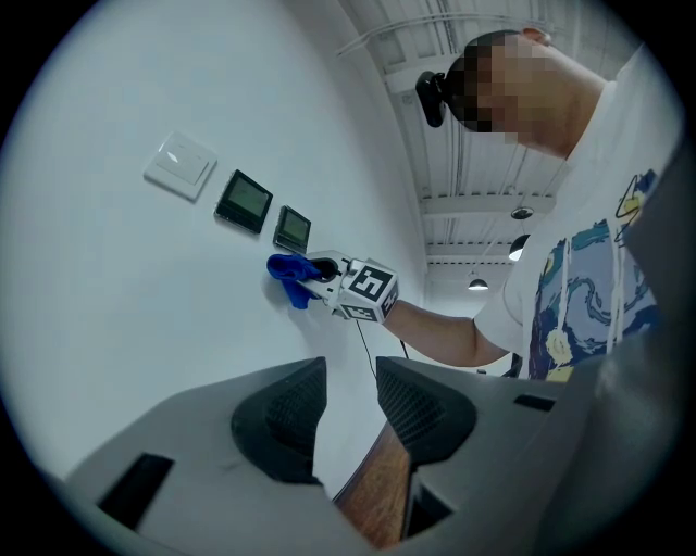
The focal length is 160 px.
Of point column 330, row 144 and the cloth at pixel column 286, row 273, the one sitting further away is point column 330, row 144.
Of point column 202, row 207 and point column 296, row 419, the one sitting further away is point column 202, row 207.
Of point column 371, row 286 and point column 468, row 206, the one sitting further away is point column 468, row 206.
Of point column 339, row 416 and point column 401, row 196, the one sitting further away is point column 401, row 196.
